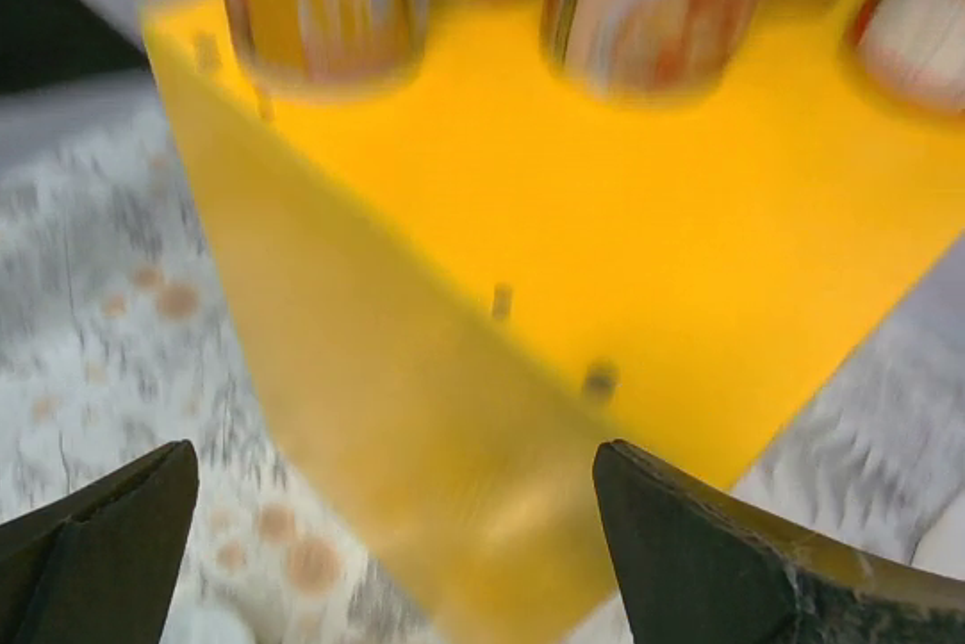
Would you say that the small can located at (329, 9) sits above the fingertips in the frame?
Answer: yes
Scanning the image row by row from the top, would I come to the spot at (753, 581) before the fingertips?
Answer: no
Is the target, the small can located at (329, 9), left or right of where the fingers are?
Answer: left
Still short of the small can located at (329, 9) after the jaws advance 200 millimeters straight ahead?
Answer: no
